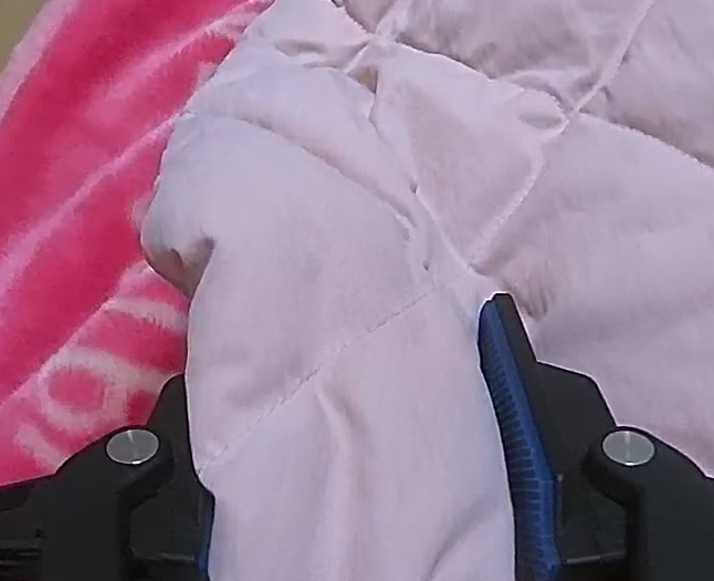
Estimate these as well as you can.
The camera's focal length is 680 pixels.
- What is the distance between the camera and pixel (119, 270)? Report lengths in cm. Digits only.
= 22.8
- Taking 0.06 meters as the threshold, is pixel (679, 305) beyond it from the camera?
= yes
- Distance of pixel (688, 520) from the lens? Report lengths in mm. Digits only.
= 67
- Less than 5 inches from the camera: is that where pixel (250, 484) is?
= yes
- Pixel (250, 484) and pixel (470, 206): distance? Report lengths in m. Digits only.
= 0.084
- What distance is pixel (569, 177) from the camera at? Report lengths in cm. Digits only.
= 14.0
